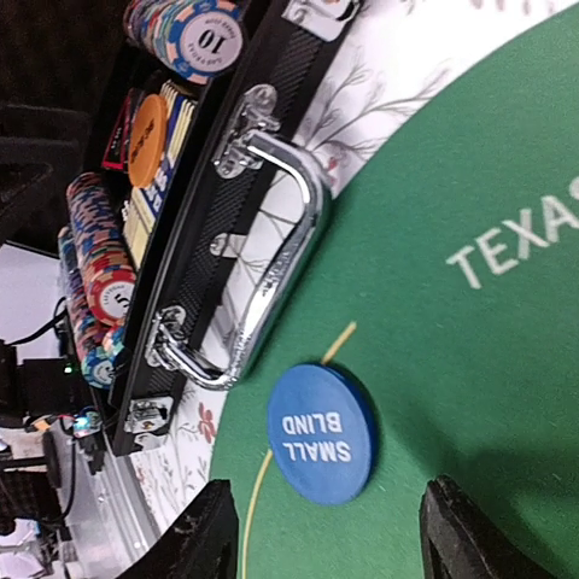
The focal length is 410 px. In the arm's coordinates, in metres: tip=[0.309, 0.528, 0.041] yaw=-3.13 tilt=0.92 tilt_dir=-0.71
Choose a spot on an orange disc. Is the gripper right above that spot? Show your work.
Orange disc: at (150, 126)
Where the gripper would land: (389, 471)
Error right in the picture ≈ -0.108 m
Error up in the picture ≈ 0.142 m
Picture right, in the arm's axes = (cos(yaw), sin(yaw)) = (cos(-3.13), sin(-3.13)) = (-1.000, -0.012)
Picture up, in the arm's axes = (-sin(yaw), cos(yaw)) = (0.012, -1.000)
Move = error right × picture right + error up × picture up = -0.108 × (-1.000, -0.012) + 0.142 × (0.012, -1.000) = (0.110, -0.141) m
Goal = tip + move = (0.309, 0.528) + (0.110, -0.141) = (0.419, 0.387) m
Length of the move = √(0.110² + (-0.141)²) = 0.179 m
Lined up (within 0.02 m)? 0.179 ≥ 0.02, so no
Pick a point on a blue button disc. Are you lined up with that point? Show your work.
Blue button disc: at (322, 431)
Where the gripper would land: (389, 471)
Error right in the picture ≈ -0.023 m
Error up in the picture ≈ 0.010 m
Picture right, in the arm's axes = (cos(yaw), sin(yaw)) = (cos(-3.13), sin(-3.13)) = (-1.000, -0.012)
Picture up, in the arm's axes = (-sin(yaw), cos(yaw)) = (0.012, -1.000)
Move = error right × picture right + error up × picture up = -0.023 × (-1.000, -0.012) + 0.010 × (0.012, -1.000) = (0.023, -0.010) m
Goal = tip + move = (0.309, 0.528) + (0.023, -0.010) = (0.332, 0.518) m
Length of the move = √(0.023² + (-0.010)²) = 0.025 m
Lined up (within 0.02 m)? 0.025 ≥ 0.02, so no
